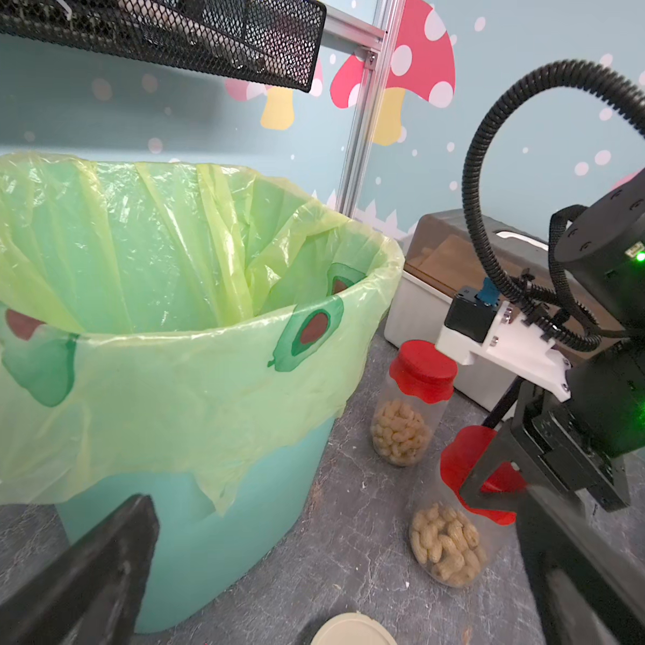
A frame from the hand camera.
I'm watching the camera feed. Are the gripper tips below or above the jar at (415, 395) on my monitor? below
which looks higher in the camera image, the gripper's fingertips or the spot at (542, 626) the gripper's fingertips
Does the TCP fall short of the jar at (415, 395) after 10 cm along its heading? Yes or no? yes
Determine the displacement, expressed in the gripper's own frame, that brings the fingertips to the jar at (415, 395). right: 8.7 cm, then down: 15.4 cm, then forward: 23.7 cm
